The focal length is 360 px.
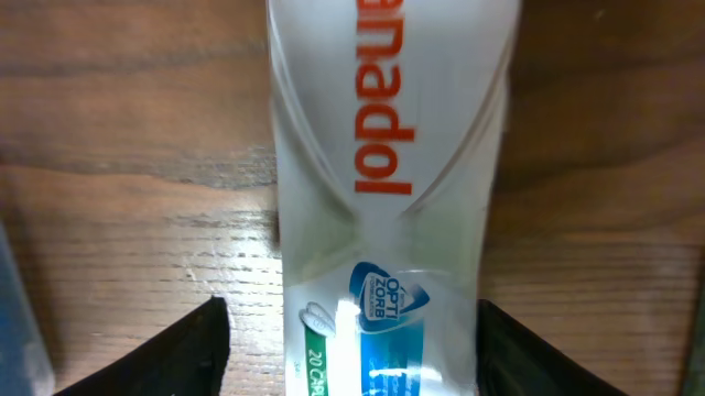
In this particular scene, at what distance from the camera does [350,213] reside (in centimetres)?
7.6

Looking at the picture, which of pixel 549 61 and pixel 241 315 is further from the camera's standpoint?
pixel 241 315

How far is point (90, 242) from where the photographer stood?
121 mm

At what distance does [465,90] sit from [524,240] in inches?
2.32

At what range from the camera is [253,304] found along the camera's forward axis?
0.399ft

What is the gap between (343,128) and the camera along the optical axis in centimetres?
7.2

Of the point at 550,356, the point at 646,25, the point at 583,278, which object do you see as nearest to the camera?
the point at 550,356

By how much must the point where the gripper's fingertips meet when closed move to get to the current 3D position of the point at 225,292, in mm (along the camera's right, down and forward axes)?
(-42, -2, 27)

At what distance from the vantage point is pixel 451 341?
0.083m

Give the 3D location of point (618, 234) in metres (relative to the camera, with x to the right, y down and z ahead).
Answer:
(0.078, 0.011, 0.102)

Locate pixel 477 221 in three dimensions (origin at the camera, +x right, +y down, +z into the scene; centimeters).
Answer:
(2.7, 0.5, 7.5)

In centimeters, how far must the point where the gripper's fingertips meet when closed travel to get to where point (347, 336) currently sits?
1.0

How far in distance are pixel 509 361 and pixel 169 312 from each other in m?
0.111

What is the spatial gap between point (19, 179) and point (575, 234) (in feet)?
0.574

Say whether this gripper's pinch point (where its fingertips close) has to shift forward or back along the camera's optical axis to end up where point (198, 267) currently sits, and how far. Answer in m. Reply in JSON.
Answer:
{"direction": "forward", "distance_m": 0.025}

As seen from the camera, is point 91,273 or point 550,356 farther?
point 91,273

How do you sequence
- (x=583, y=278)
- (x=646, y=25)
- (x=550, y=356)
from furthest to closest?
(x=583, y=278), (x=646, y=25), (x=550, y=356)

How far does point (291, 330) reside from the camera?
89 mm

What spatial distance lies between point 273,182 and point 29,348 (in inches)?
4.85

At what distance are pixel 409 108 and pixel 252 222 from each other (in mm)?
65

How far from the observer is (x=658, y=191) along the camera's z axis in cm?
9.7

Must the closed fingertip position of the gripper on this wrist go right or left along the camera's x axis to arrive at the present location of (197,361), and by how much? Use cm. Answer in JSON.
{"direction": "left", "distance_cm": 3.3}

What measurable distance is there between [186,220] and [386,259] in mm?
71

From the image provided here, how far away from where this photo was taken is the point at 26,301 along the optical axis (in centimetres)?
13.1

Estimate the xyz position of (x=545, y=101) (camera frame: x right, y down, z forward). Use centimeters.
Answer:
(5.1, -2.5, 9.3)

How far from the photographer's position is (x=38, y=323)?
5.29 inches

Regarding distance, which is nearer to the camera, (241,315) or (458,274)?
(458,274)
